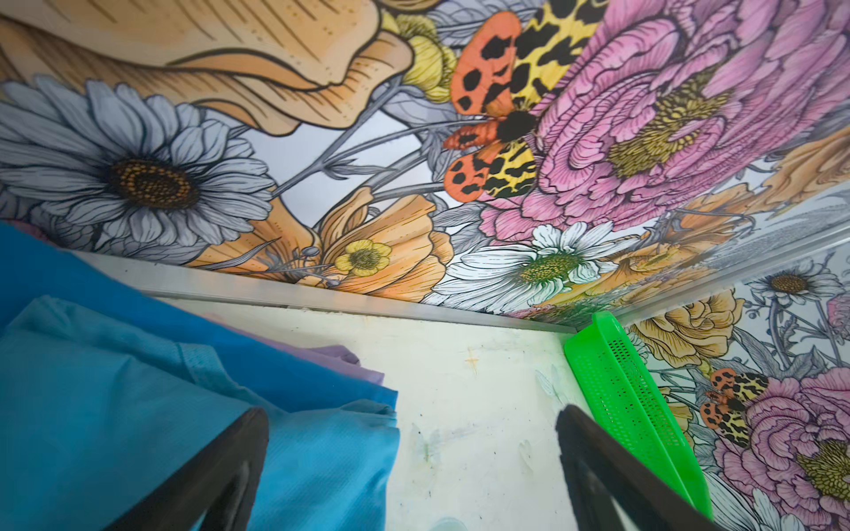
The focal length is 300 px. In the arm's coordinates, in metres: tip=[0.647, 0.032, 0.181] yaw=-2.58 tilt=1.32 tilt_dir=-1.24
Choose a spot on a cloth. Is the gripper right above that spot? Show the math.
Cloth: pixel (332, 448)
Going straight down, the gripper lands at: (287, 474)
Gap right in the image ~ 0.019 m
Gap up in the image ~ 0.011 m
Image right, in the arm's axes = (cos(yaw), sin(yaw)) = (cos(-2.58), sin(-2.58)) = (-0.846, -0.533)
Image up, in the arm's axes = (-sin(yaw), cos(yaw)) = (0.533, -0.846)
Move = gap right * image right + gap up * image up = 0.019 * (-0.846, -0.533) + 0.011 * (0.533, -0.846) = (-0.010, -0.019) m
New position = tip + move = (0.647, 0.032) + (-0.010, -0.019) = (0.637, 0.013) m
Length of the move = sqrt((-0.010)**2 + (-0.019)**2) = 0.021 m
Lined up (within 0.02 m)? 0.021 >= 0.02, so no
